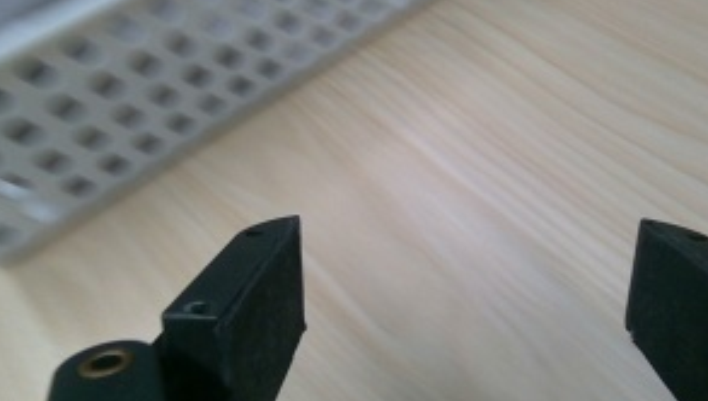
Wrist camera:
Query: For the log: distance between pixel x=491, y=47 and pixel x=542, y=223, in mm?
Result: 95 millimetres.
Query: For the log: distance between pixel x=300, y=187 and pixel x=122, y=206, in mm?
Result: 69 millimetres.
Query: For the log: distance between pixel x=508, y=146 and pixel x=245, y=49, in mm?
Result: 112 millimetres.
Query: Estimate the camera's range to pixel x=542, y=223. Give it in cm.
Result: 18.3 centimetres.
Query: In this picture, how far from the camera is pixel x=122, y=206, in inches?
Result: 8.4 inches.
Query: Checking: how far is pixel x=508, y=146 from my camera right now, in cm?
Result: 20.5 centimetres.
